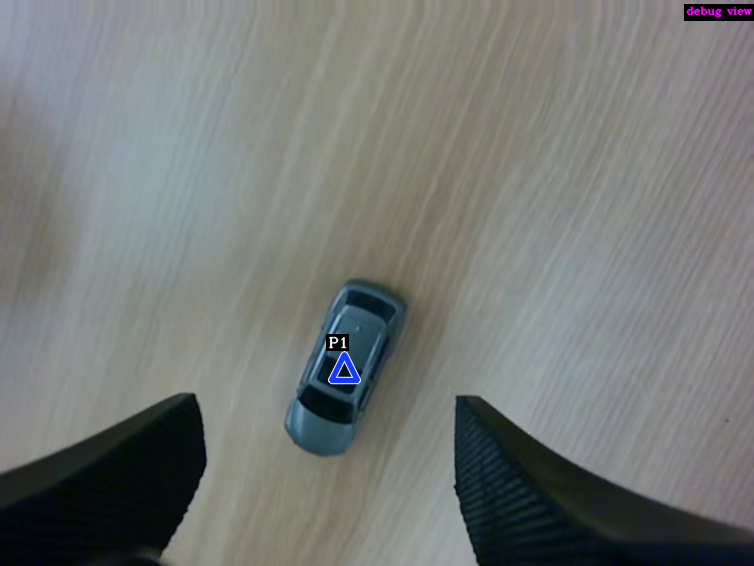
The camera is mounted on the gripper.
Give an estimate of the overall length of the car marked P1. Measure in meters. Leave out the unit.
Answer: 0.066
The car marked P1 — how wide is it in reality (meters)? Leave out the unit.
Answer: 0.025
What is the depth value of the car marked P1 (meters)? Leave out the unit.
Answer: 0.157
